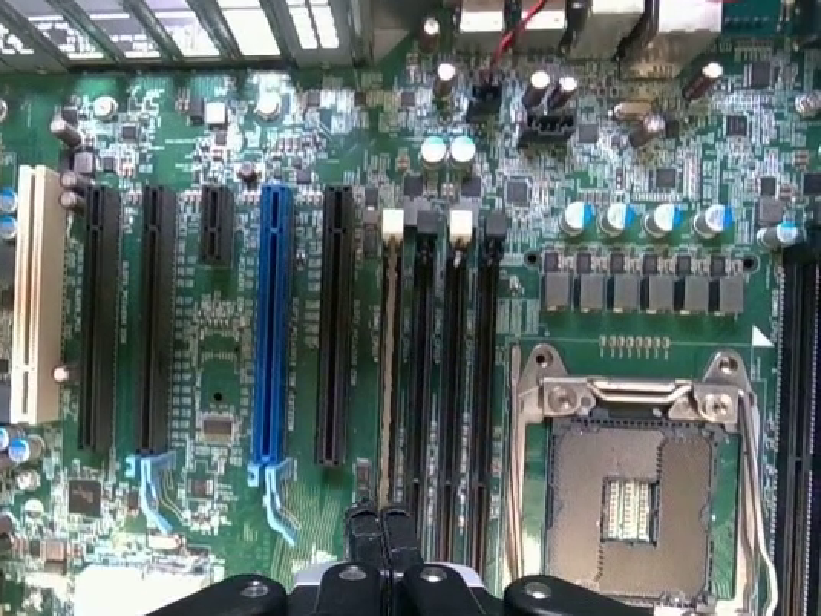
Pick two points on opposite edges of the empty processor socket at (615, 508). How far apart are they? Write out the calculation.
True size ≈ 4.8 cm
Opposite edges: (548, 506), (704, 512)
Size in the image = √((704 - 548)² + (512 - 506)²) = 156 px
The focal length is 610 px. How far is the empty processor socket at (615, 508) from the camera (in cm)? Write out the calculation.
Depth = focal length × true size / size in the image = 610 × 4.8 / 156 = 18.8 cm
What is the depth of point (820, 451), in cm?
18.3
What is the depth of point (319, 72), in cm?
20.3
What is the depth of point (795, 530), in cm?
18.3
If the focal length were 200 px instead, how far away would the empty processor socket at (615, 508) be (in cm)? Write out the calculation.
Depth = focal length × true size / size in the image = 200 × 4.8 / 156 = 6.2 cm
